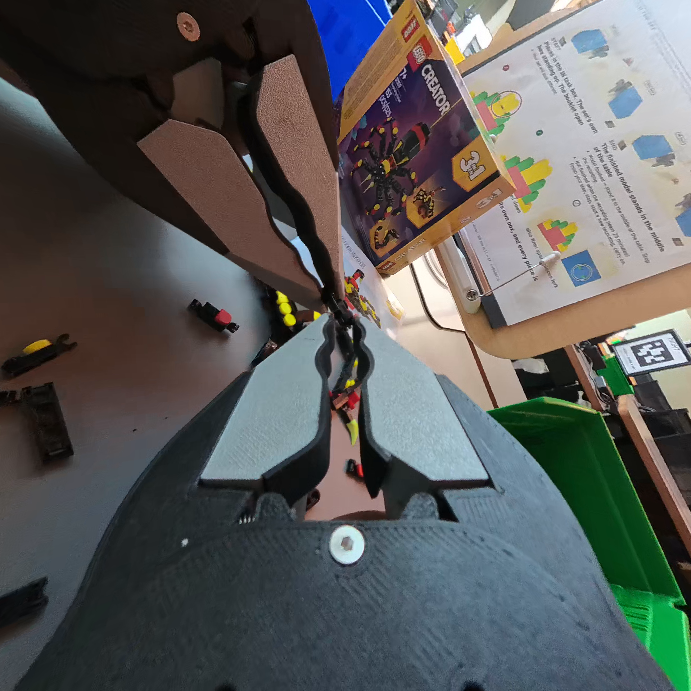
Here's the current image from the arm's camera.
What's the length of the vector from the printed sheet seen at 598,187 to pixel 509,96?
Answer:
14 cm
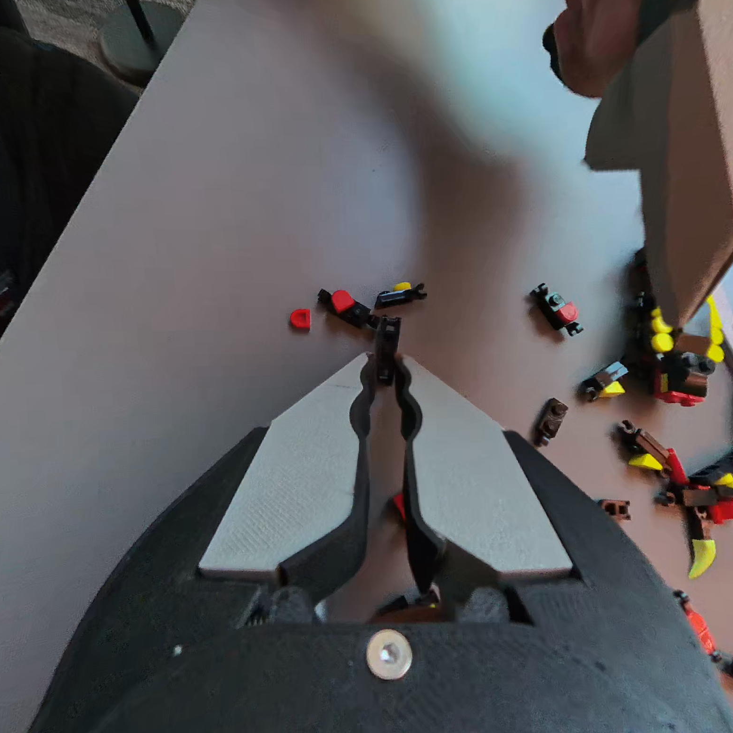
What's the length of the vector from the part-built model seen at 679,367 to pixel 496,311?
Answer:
8 cm
